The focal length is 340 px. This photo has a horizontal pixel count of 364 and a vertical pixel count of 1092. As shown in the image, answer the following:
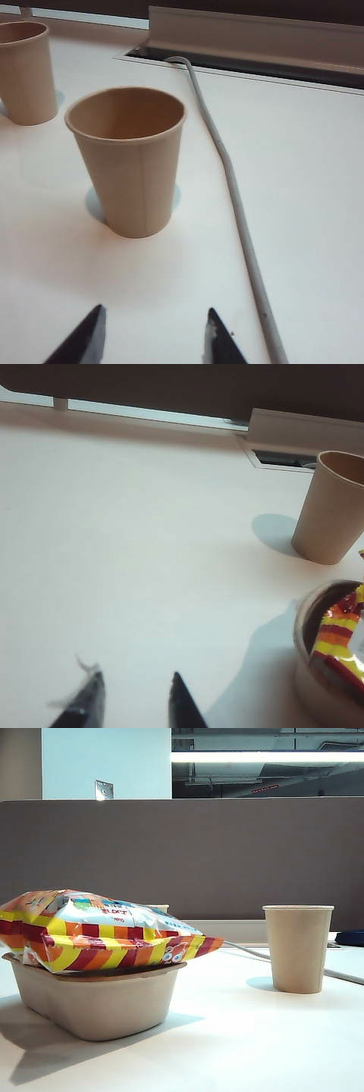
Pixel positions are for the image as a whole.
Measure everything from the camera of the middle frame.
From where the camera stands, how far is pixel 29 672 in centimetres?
21.2

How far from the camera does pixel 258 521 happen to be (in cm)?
40.3

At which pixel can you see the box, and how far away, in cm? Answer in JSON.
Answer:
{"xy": [303, 625], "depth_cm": 22.2}

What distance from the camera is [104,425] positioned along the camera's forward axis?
0.557 m

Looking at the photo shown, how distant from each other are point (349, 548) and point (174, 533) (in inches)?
6.90

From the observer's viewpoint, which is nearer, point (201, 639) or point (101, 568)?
point (201, 639)

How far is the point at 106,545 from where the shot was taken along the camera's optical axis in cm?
32.2

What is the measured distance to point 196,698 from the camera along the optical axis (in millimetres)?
218

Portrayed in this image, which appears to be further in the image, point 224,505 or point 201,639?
point 224,505

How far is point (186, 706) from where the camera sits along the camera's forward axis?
8.4 cm

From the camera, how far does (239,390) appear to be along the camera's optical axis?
58.6 centimetres

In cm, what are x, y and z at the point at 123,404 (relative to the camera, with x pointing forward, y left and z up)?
(57.9, 9.9, 23.8)

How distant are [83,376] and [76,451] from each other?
6.29 inches

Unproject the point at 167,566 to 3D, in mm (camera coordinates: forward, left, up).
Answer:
(312, 13, -19)

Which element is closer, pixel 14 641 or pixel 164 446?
pixel 14 641

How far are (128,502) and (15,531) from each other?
4.87 inches

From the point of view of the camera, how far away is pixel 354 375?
596 mm

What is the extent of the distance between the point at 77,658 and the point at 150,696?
2.12 inches
